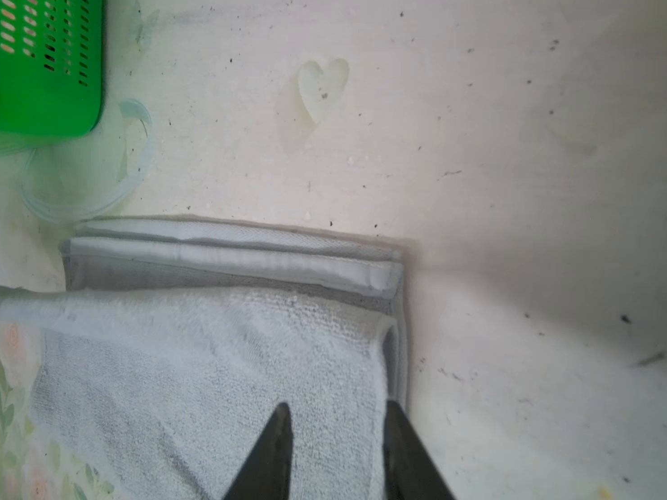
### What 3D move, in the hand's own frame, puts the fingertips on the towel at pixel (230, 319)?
left: 5.8 centimeters, down: 2.3 centimeters and forward: 7.4 centimeters

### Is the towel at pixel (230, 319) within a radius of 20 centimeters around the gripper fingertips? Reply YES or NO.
YES

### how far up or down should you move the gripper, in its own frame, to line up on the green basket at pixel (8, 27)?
up: 12.1 centimeters

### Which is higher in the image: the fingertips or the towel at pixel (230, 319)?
the towel at pixel (230, 319)

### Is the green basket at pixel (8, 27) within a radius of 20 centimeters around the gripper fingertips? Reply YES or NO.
NO

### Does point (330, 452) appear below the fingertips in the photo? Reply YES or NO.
YES

